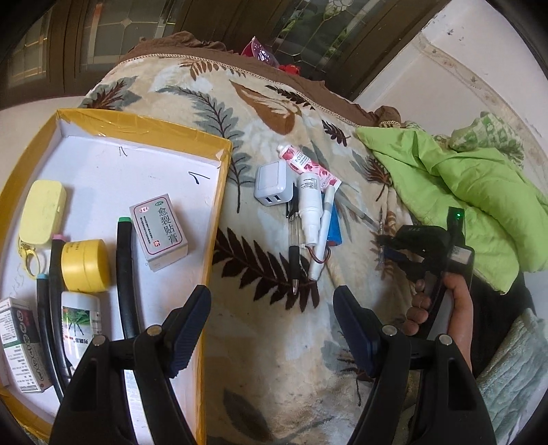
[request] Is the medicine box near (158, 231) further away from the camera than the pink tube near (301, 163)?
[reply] No.
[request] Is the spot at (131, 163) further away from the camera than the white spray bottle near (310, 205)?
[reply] No.
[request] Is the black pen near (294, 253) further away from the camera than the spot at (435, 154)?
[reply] No.
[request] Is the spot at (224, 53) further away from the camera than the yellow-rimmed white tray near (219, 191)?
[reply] Yes.
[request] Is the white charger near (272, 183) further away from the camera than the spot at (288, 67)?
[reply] No.
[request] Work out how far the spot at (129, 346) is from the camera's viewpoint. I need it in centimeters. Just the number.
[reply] 6.2
